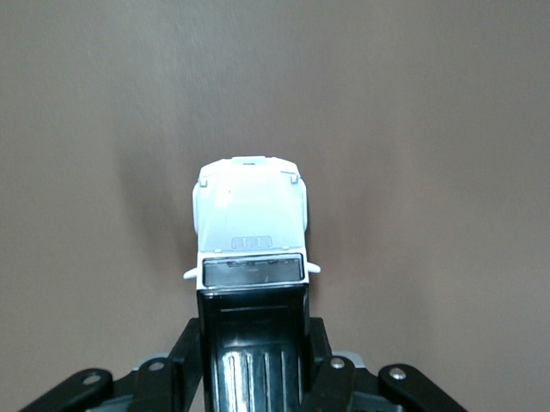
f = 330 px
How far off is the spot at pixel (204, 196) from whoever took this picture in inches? 5.6
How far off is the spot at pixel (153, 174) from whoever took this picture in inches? 6.5
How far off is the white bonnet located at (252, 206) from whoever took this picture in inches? 5.5
